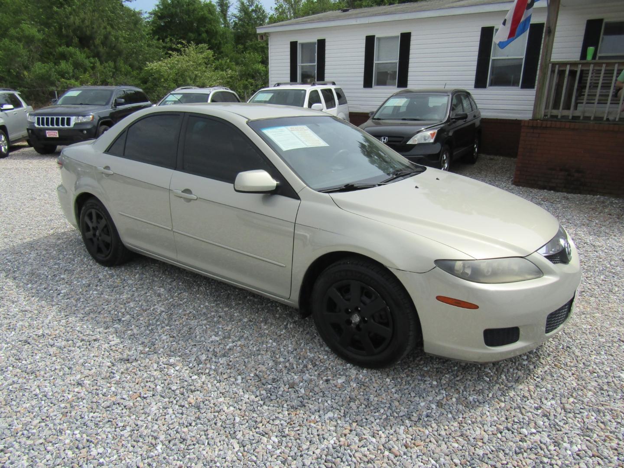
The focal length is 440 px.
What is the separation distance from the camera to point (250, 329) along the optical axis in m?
3.37

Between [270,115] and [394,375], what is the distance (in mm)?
2152

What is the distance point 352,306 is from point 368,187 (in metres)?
0.88

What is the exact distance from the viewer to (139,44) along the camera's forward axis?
99.5 feet

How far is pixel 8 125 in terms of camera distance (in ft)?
38.5

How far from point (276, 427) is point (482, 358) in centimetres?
123

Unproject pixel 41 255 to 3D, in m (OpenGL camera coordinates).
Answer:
(-2.95, -0.23, -4.85)

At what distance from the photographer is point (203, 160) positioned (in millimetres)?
3482

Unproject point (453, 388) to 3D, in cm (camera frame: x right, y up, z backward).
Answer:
(88, -96, -275)

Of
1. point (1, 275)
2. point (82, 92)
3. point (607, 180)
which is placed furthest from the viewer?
point (82, 92)

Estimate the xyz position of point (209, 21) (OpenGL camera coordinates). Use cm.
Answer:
(-963, 1997, -4175)

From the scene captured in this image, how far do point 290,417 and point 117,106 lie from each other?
1170 cm

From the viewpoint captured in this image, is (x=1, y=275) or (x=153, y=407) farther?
(x=1, y=275)

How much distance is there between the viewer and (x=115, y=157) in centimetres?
408

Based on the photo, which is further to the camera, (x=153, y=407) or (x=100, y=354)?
(x=100, y=354)

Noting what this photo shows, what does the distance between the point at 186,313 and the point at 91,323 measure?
28.1 inches

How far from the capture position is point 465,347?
254cm

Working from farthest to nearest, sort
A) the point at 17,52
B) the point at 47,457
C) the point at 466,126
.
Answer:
the point at 17,52
the point at 466,126
the point at 47,457

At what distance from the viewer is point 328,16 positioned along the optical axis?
14.4 meters

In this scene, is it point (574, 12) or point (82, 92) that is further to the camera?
point (82, 92)

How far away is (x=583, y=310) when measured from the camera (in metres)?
3.71

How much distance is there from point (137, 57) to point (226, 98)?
68.9ft

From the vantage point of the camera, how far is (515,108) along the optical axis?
11.6 m
